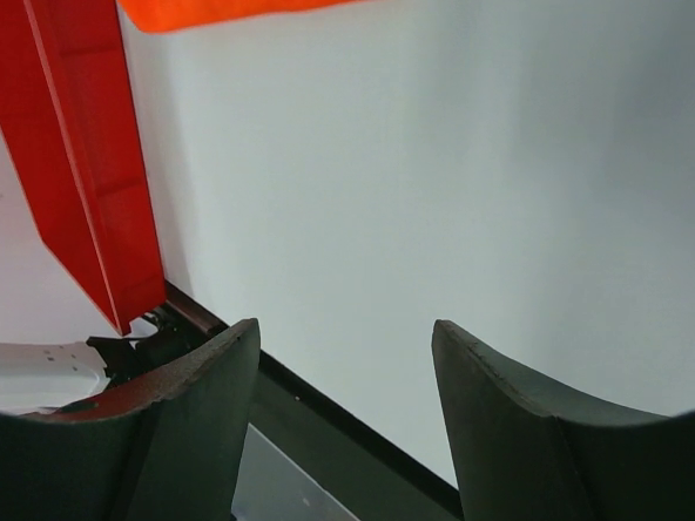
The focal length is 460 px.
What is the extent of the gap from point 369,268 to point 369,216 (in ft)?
0.131

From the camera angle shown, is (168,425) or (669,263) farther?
(669,263)

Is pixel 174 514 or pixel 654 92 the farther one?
pixel 654 92

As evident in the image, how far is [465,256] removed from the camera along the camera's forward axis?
0.266 m

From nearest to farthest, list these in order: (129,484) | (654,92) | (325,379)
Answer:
(129,484) < (654,92) < (325,379)

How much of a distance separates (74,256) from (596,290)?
724 millimetres

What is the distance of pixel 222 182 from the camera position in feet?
1.364

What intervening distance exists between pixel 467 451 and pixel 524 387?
3.1cm

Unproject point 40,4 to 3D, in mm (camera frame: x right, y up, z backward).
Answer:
(-250, 210, -361)

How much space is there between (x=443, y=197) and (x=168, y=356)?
1.573ft

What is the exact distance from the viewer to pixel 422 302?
304 millimetres

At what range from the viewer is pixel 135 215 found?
0.530 m

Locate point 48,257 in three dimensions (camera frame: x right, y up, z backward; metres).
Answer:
(-0.520, 0.005, -0.772)

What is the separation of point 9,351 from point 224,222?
25.4cm

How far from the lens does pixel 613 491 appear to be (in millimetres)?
52

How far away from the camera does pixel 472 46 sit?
215mm

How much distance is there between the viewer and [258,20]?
0.302 metres

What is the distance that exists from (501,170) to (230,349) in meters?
0.171

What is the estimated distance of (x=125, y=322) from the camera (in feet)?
1.926

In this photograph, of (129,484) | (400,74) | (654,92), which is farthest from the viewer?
(400,74)

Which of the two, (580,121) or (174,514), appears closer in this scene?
(174,514)

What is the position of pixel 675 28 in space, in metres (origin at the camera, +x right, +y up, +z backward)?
(0.119, 0.084, -0.164)

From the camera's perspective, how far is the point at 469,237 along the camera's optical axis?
0.259 meters
